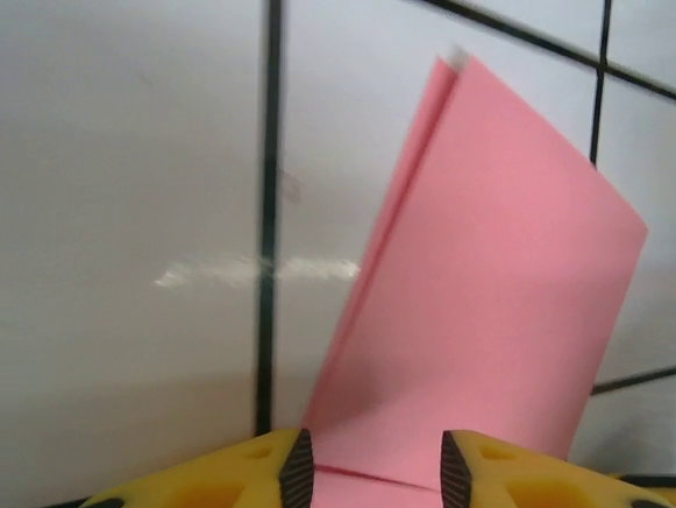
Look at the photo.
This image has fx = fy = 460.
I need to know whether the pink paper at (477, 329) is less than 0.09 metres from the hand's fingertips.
Yep.

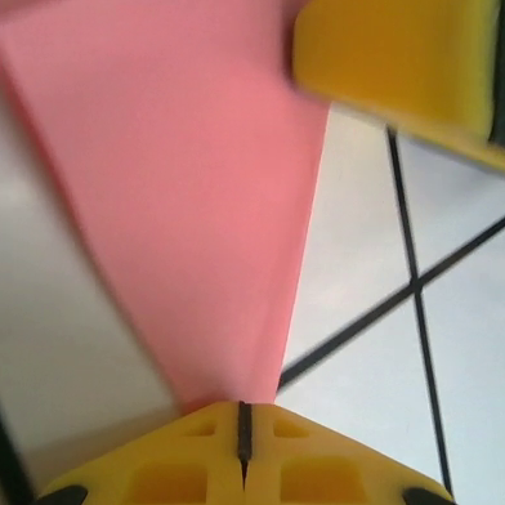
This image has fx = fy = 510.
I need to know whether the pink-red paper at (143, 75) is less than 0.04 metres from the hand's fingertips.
Nope.

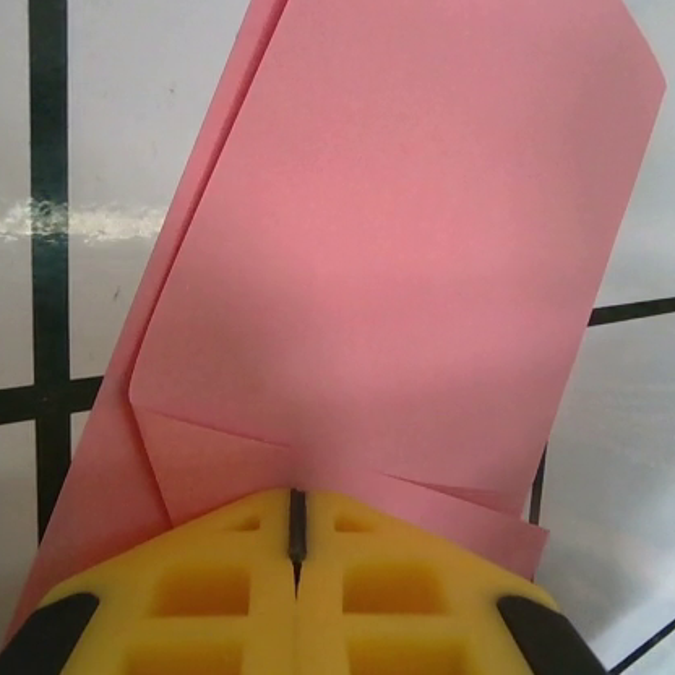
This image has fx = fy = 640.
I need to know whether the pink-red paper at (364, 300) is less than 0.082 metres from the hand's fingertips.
Yep.

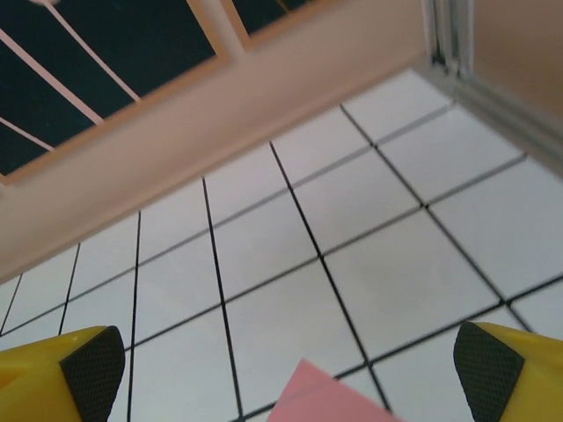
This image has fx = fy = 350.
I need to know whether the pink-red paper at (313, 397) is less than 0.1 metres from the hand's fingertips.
Nope.

